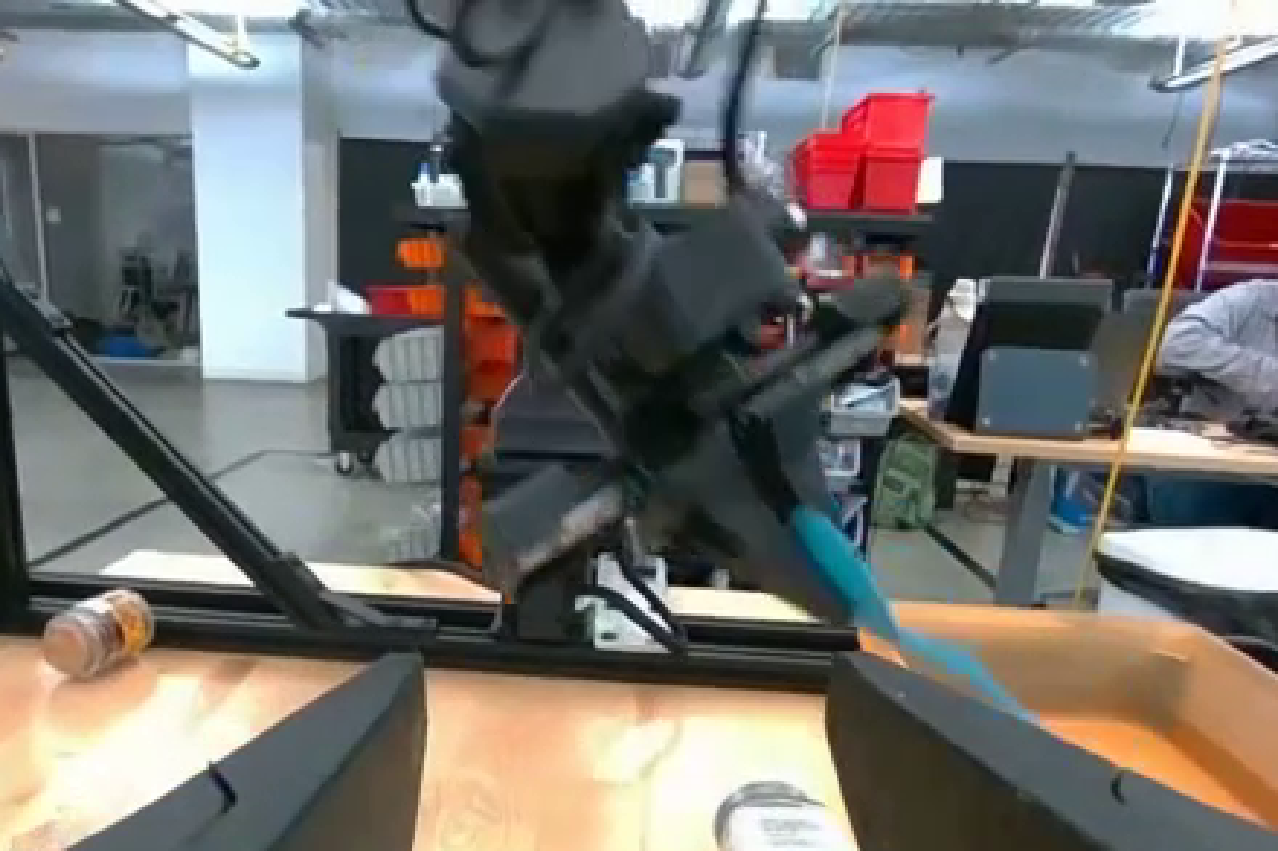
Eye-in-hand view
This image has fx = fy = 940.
If this photo were mirrored side-to-side, on which side of centre would the white lid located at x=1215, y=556 be: right or left?
Left

If this photo were flipped top-to-bottom, would the white lid appear to the right or left of the seasoning jar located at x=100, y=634?
Right

Compared with panning left, does panning the camera right carry less or more chance of the seasoning jar blocking the middle of the view?
Less

